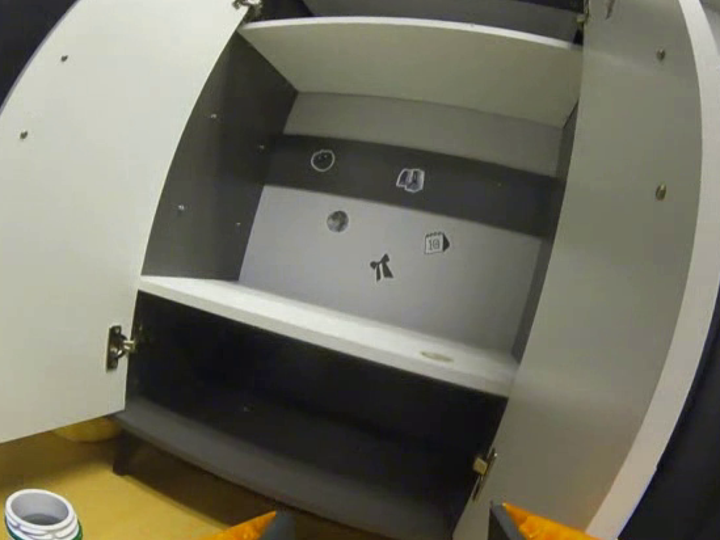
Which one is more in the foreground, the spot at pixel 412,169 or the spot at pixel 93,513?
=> the spot at pixel 93,513
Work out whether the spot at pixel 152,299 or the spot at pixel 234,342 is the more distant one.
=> the spot at pixel 234,342
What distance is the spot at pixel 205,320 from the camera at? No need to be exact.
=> approx. 0.64m
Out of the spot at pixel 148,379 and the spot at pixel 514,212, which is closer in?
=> the spot at pixel 148,379
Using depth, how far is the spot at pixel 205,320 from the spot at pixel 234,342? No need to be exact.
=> approx. 0.08m
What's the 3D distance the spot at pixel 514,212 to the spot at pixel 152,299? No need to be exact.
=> approx. 0.55m
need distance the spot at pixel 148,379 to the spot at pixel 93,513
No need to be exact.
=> approx. 0.23m
